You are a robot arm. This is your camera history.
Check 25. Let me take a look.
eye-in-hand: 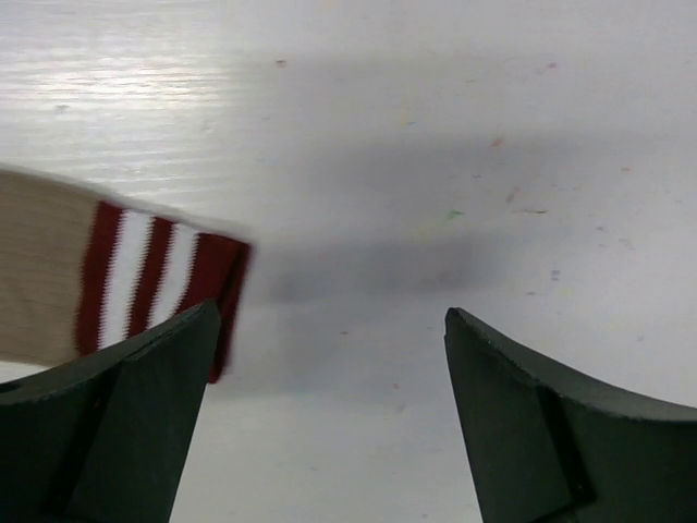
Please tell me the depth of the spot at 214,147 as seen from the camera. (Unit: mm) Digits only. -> 179
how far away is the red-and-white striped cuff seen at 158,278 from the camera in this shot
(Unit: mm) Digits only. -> 190
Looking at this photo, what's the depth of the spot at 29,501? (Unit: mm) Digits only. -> 67
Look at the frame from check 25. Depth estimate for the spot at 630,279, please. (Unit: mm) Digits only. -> 232
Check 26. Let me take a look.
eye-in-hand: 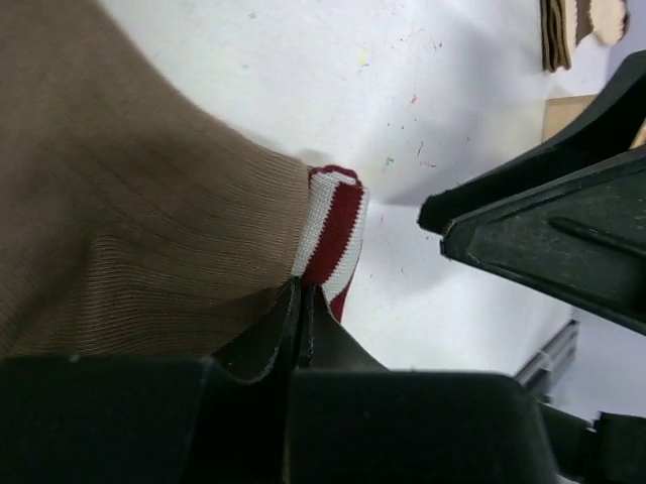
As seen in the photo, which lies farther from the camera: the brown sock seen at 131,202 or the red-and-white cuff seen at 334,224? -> red-and-white cuff
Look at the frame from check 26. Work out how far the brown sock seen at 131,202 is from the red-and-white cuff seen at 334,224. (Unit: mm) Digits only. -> 71
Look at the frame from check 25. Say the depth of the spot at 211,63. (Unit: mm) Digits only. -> 170
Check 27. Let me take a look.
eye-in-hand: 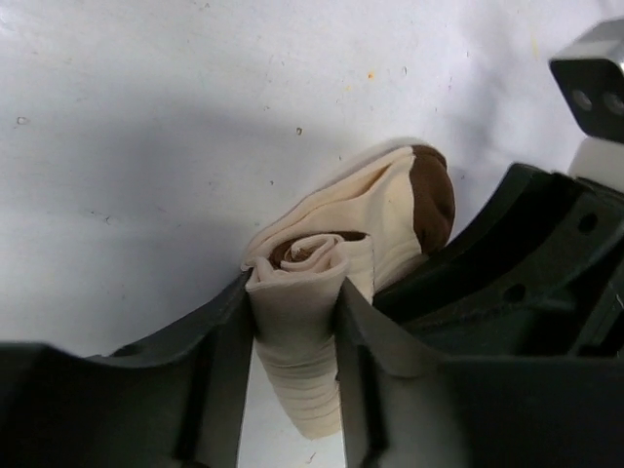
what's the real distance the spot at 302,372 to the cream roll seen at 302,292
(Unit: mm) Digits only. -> 39
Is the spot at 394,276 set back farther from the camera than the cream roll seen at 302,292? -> Yes
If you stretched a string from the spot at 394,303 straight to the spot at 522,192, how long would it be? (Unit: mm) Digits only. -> 74
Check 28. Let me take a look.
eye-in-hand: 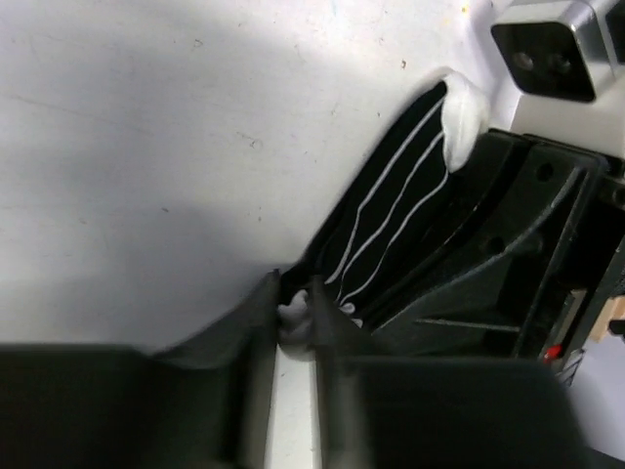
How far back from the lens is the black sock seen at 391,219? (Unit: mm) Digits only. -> 172
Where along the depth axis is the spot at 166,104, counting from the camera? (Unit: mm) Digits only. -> 105
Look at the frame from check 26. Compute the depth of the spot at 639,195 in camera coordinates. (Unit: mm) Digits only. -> 125
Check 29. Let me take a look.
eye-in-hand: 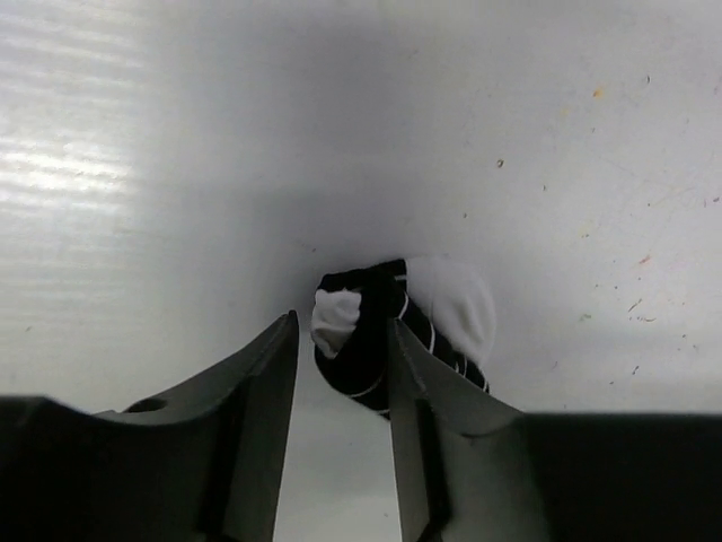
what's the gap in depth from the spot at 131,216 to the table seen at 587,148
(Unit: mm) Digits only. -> 34
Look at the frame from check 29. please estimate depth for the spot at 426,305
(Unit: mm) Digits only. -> 179
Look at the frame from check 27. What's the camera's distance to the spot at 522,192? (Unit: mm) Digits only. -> 164
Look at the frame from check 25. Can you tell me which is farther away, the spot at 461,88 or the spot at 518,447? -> spot at 461,88
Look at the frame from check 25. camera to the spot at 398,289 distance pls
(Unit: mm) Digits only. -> 211
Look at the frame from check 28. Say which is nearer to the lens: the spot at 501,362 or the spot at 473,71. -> spot at 501,362
